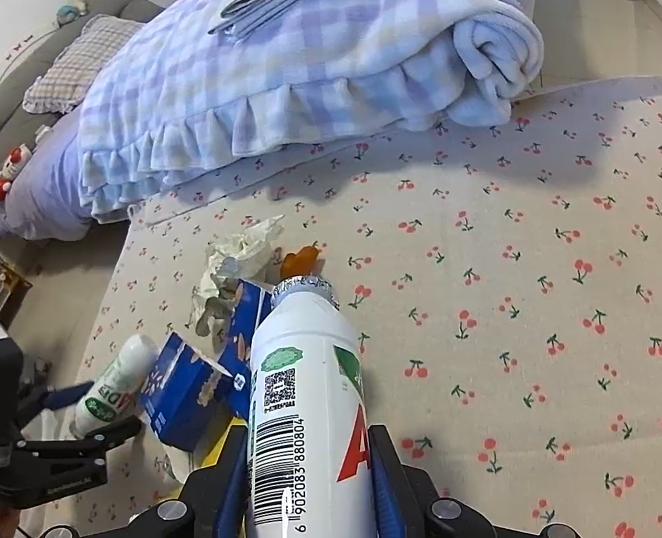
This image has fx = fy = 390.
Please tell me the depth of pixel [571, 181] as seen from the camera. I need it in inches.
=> approx. 9.9 in
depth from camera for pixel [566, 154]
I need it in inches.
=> approx. 10.4 in
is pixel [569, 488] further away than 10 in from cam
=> no
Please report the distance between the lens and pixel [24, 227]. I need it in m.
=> approx. 1.113 m
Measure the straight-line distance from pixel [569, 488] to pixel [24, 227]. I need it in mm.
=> approx. 1601 mm
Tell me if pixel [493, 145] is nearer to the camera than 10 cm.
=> no
